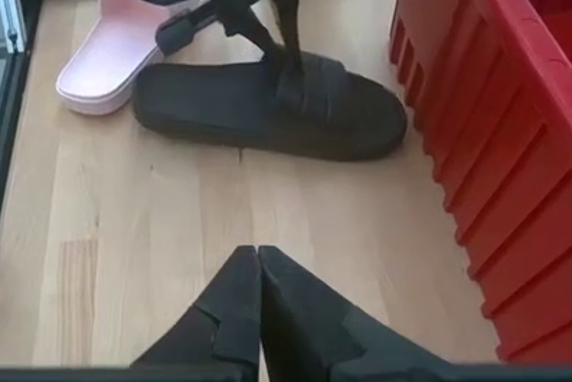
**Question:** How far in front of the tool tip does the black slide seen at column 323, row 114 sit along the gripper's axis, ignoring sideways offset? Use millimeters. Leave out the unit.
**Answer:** 324

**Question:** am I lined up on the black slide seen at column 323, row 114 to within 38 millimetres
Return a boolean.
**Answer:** false

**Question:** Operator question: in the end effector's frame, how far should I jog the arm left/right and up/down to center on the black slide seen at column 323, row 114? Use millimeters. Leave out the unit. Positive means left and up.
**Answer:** [-81, -29]

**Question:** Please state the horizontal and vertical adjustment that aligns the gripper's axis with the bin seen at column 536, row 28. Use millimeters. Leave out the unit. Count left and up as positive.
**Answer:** [-157, +50]

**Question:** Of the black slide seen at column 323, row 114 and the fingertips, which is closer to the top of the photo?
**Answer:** the black slide seen at column 323, row 114

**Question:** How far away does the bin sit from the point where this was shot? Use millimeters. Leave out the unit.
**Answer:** 247

